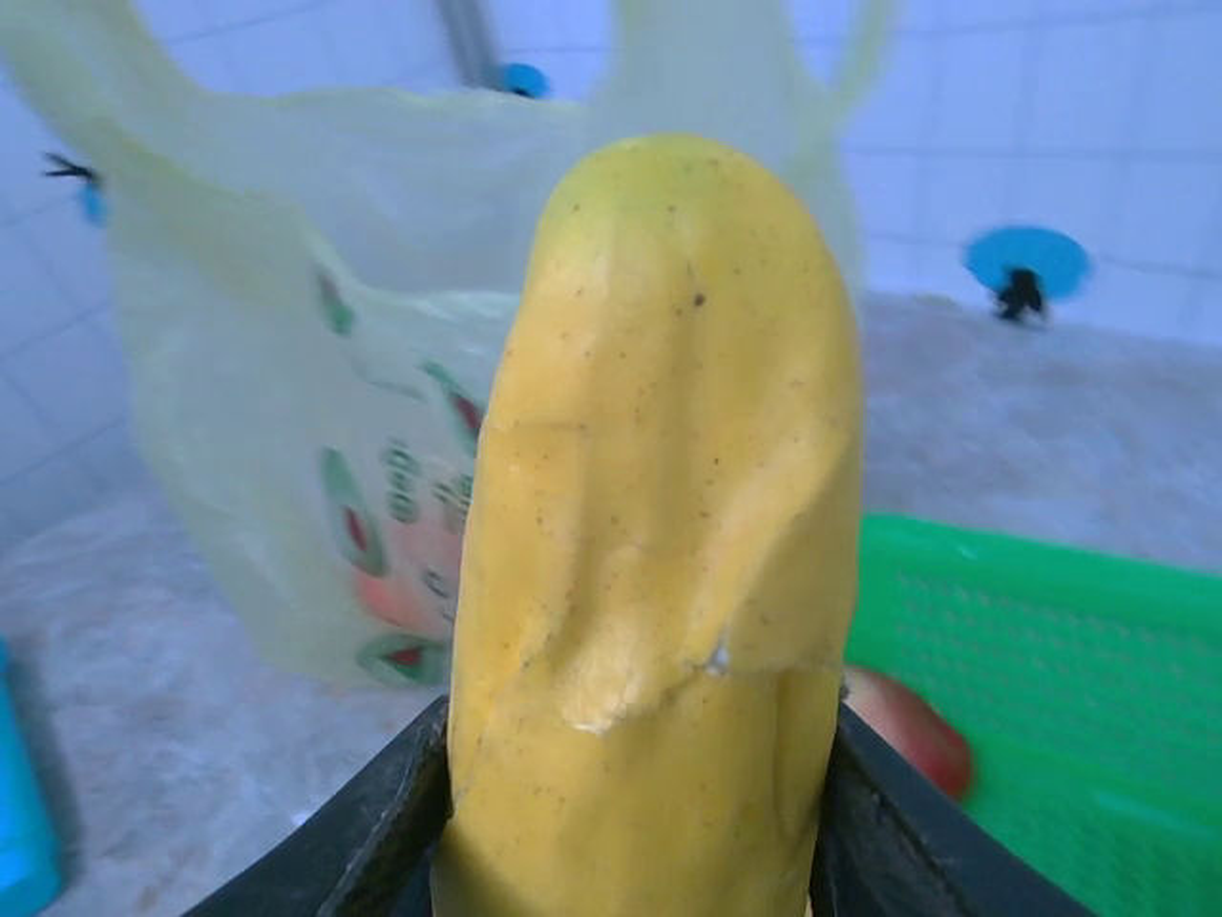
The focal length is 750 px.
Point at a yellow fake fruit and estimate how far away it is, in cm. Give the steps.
Pixel: (659, 562)
Opposite edges: (470, 517), (856, 553)
Apparent size = √((856 - 470)² + (553 - 517)²) = 388 px
Real size ≈ 3.8 cm
Distance from the camera = focal length × real size / apparent size = 750 × 3.8 / 388 = 7.3 cm
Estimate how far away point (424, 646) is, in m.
0.383
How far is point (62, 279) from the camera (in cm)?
60.7
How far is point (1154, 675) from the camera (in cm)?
25.1
